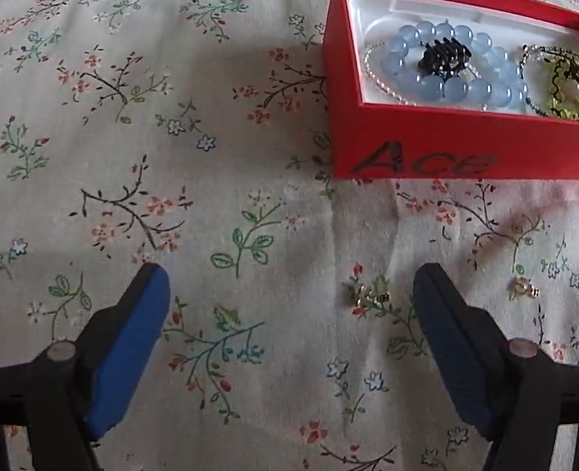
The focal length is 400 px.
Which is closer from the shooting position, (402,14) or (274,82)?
(402,14)

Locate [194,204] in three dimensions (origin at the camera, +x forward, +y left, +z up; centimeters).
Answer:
(18.0, 4.4, 1.4)

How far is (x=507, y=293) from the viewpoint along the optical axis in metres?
0.17

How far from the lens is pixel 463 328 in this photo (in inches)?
3.29

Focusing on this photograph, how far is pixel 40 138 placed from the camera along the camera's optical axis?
185mm

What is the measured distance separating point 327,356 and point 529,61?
0.19 metres

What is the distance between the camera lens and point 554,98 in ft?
0.55

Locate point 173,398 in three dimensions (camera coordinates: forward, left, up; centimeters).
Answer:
(15.2, 4.7, -7.0)

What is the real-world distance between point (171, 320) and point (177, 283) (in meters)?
0.02

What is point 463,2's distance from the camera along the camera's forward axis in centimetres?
17.8

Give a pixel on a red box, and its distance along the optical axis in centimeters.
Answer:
(487, 156), 16.8 centimeters

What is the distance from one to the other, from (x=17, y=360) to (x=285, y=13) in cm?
24.5

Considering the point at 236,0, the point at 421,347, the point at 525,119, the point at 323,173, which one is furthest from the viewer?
the point at 236,0

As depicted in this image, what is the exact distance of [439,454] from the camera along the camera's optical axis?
145mm

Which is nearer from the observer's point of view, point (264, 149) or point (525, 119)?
point (525, 119)

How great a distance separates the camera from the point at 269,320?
0.17 m

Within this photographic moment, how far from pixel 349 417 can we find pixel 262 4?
23.7 cm

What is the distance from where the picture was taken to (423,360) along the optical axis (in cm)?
16.2

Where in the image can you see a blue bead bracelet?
[442, 65]
